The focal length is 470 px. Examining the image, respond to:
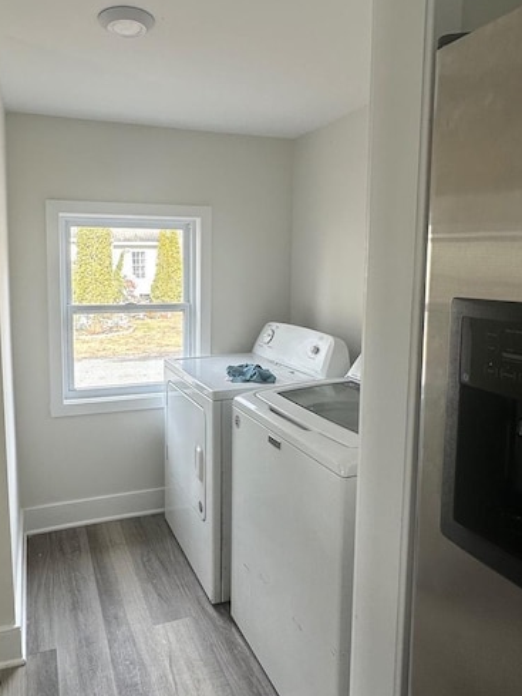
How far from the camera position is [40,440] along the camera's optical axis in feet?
8.62

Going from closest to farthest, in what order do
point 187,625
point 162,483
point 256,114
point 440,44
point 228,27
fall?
point 440,44 < point 228,27 < point 187,625 < point 256,114 < point 162,483

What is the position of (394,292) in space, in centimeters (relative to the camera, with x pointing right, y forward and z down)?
(28, 107, -13)

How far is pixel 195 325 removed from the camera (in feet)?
9.82

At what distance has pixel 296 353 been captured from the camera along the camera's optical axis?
272cm

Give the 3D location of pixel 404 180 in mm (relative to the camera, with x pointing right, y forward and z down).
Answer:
(292, 1030, -358)

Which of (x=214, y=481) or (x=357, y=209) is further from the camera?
(x=357, y=209)

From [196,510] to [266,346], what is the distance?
1.08m

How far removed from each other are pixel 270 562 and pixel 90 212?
78.0 inches

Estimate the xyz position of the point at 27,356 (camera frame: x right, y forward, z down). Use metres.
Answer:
(-1.34, 2.54, 0.04)

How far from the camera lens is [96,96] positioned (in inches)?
83.5

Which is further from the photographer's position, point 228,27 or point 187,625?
point 187,625

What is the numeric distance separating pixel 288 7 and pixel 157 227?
162cm

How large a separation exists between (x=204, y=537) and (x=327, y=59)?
212 centimetres

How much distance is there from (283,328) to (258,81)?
1.38 m

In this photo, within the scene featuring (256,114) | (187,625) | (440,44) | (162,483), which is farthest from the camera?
(162,483)

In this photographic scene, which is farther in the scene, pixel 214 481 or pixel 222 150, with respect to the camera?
pixel 222 150

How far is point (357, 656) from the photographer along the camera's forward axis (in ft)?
4.20

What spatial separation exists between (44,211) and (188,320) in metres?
1.09

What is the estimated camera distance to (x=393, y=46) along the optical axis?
1.02 meters

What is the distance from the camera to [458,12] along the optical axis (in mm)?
944

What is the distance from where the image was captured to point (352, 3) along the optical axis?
4.77 ft

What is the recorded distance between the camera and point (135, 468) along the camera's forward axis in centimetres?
291
